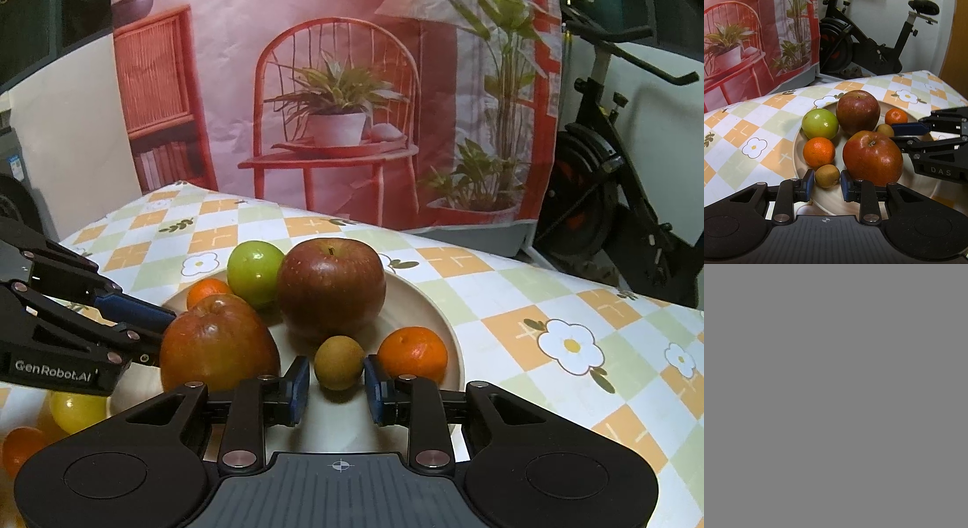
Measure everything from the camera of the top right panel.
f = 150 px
Operator: Could you tell me how far apart the black exercise bike at pixel (x=870, y=46) and the shiny green apple at pixel (x=820, y=123) really are?
Robot: roughly 934 mm
Operator: If I'm looking through this camera, how far away is pixel (x=867, y=159)?
Robot: roughly 135 mm
Operator: Would you say the black exercise bike at pixel (x=870, y=46) lies more than 1100 mm from where the camera is?
Robot: no
Operator: What's the z-distance of the desk at pixel (x=728, y=131) from the camera?
Robot: roughly 232 mm
Operator: How much distance separates the camera from the shiny green apple at pixel (x=820, y=123)?
Robot: roughly 184 mm
Operator: how far away is the desk at pixel (x=728, y=131) from pixel (x=827, y=67)
Robot: roughly 1167 mm
Operator: For the log: distance between pixel (x=867, y=159) and pixel (x=823, y=67)?
Robot: roughly 1280 mm
Operator: From this vantage point, how far off is pixel (x=947, y=188)?
Robot: roughly 164 mm
